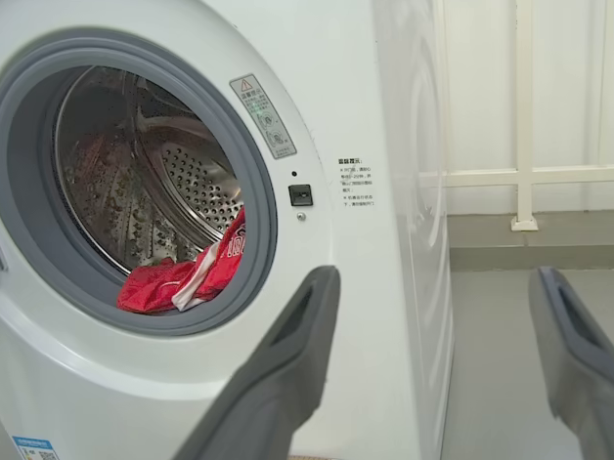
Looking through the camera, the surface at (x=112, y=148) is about 36.7 inches away.
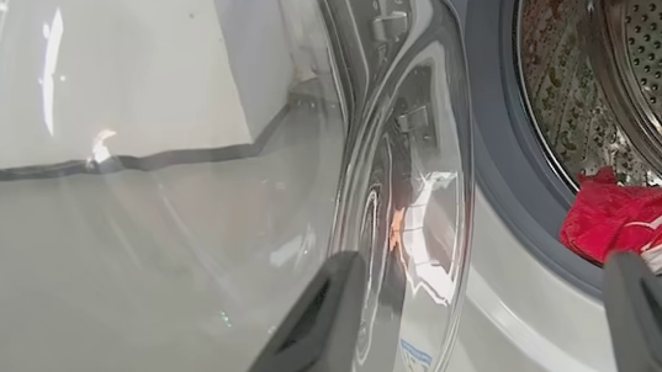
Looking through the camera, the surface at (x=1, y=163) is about 7.7 inches away.
